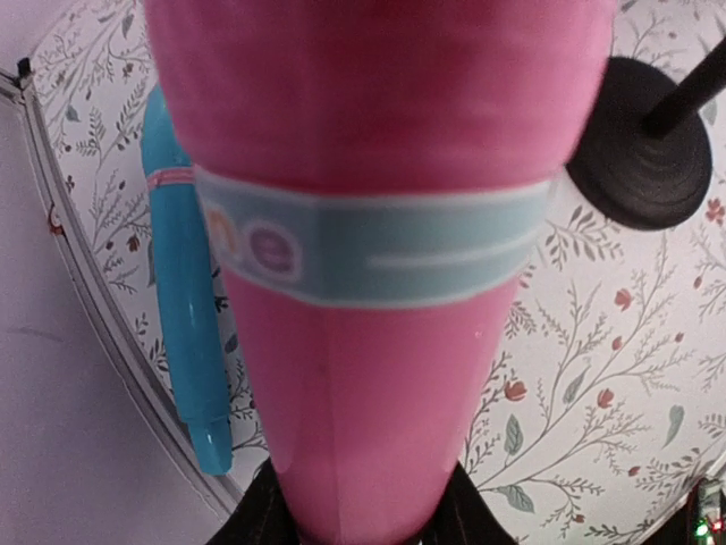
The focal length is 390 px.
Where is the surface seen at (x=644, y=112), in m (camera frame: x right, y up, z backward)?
(0.177, 0.096, -0.182)

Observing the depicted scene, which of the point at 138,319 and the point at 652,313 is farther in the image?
the point at 138,319

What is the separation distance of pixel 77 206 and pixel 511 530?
38.2cm

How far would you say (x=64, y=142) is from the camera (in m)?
0.261

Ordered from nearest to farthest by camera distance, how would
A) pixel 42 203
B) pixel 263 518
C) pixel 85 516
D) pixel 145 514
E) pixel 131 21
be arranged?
pixel 263 518 < pixel 85 516 < pixel 145 514 < pixel 131 21 < pixel 42 203

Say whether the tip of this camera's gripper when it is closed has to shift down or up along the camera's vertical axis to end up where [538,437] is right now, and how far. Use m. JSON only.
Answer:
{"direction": "down", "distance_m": 0.043}

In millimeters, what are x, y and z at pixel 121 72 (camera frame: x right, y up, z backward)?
(-200, 165, -256)

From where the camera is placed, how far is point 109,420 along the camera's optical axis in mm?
240

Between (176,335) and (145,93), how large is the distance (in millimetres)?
192

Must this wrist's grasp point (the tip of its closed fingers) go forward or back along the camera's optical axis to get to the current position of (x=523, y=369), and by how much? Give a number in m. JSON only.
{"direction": "forward", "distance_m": 0.097}

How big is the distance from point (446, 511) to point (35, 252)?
38.1cm

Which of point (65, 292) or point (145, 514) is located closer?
point (145, 514)

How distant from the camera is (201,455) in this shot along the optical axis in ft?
0.630

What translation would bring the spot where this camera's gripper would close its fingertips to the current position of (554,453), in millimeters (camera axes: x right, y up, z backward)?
(110, -53, -89)

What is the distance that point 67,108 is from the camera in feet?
0.870

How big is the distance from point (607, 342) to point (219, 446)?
0.227 metres

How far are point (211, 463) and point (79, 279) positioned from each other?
0.230 metres

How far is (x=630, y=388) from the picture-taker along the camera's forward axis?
17.8 cm

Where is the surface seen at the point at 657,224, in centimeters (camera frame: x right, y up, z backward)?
(17.6, 2.5, -18.1)

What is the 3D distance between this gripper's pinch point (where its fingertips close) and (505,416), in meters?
0.128

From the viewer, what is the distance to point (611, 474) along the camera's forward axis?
175 millimetres

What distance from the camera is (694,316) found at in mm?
174

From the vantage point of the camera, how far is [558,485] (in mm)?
180

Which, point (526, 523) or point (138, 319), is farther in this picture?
point (138, 319)

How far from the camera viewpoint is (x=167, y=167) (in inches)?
7.58

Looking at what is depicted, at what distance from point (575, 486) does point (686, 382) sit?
0.094 metres

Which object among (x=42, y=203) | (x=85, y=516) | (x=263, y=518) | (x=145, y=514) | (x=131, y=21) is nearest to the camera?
(x=263, y=518)
